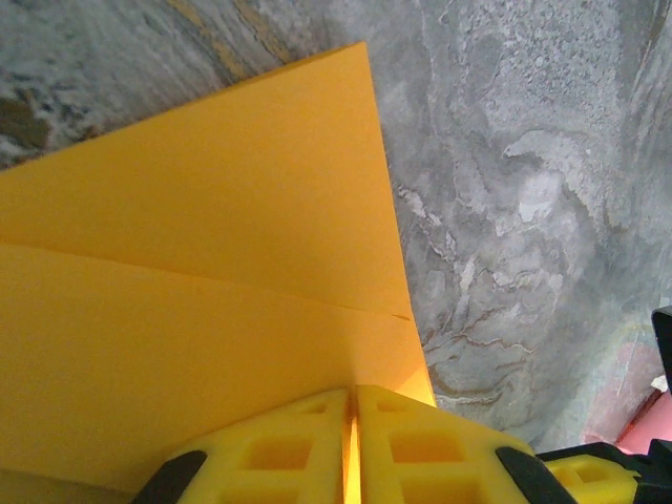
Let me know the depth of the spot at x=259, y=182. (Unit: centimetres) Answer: 6.2 centimetres
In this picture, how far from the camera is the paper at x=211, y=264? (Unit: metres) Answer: 0.062 metres
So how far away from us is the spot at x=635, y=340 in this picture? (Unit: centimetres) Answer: 26.0 centimetres
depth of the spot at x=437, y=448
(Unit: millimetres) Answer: 71 millimetres
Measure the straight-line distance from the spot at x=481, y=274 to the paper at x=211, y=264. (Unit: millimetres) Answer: 79 millimetres
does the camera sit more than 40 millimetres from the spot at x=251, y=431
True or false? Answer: true
